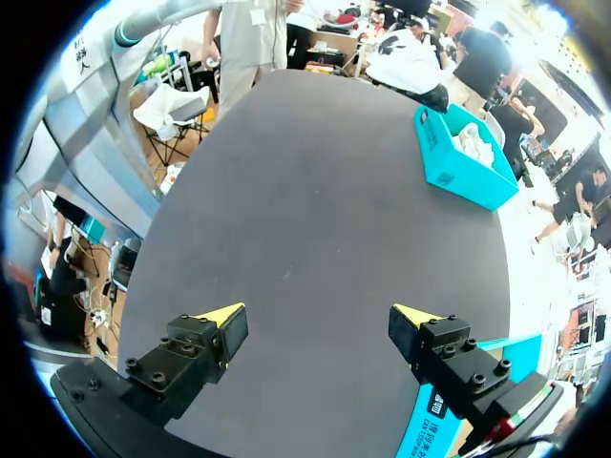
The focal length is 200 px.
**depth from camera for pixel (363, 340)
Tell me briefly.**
0.311 metres from the camera.

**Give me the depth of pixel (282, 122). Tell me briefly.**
Looks like 0.517 metres.

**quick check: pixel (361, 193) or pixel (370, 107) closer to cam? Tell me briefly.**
Closer: pixel (361, 193)

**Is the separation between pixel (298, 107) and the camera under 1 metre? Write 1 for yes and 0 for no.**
1

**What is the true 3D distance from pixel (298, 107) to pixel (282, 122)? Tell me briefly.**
About 0.106 metres, straight-line.

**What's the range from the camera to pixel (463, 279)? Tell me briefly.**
Looks like 0.376 metres.

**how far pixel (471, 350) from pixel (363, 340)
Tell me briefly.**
roughly 0.295 metres

